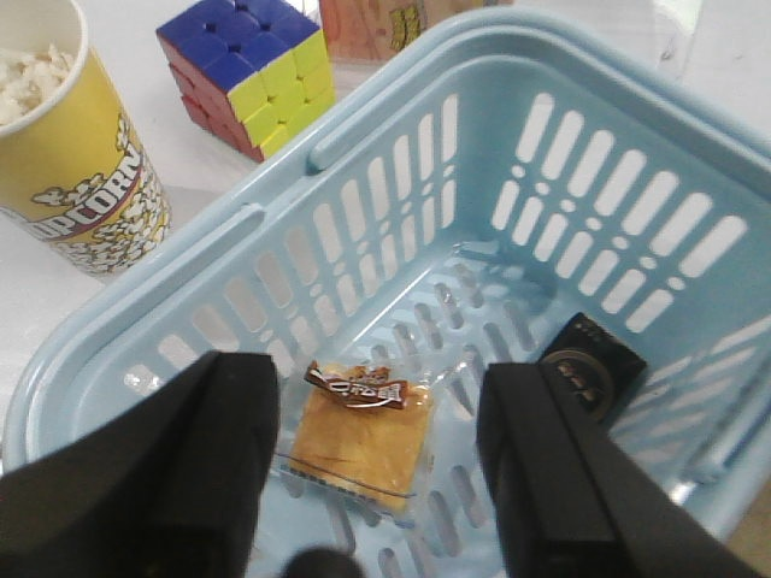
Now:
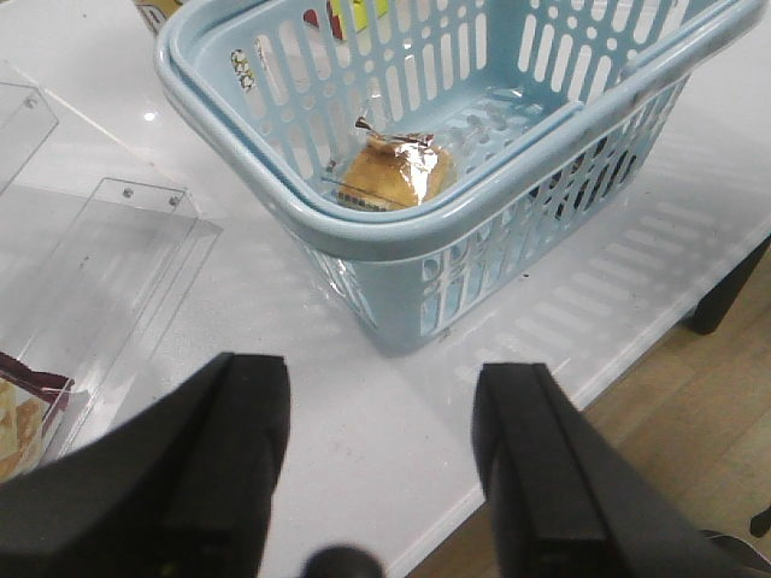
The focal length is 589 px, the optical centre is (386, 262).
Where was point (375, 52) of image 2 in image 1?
[323, 274]
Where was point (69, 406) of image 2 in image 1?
out of view
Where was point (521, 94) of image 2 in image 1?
[495, 251]
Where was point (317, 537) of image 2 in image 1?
out of view
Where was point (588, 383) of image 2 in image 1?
out of view
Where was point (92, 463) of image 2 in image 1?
on the gripper
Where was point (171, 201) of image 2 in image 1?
hidden
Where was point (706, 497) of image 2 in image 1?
hidden
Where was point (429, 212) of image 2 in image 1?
out of view
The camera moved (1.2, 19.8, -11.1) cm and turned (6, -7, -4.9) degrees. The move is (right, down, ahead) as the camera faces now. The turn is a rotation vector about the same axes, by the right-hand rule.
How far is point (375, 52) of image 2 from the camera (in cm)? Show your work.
Same point in image 1: (323, 274)
Lens distortion: small
Corrected for the turn = (323, 274) rotated by (-6, 7, 4.9) degrees = (392, 333)
Disparity in y = 333 − 52 = 281 px
Pixels from centre = 333 − 262 = 71 px
Depth = (focal length × move down − pixels from centre × move ahead) / disparity = (589 × 19.8 − 71 × (-11.1)) / 281 = (11662.2 − (-788.1)) / 281 = 12450.3 / 281 = 44.3 cm
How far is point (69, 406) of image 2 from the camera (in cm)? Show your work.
Same point in image 1: out of view, so can't triangulate
Depth by eye ≈ 41.8 cm
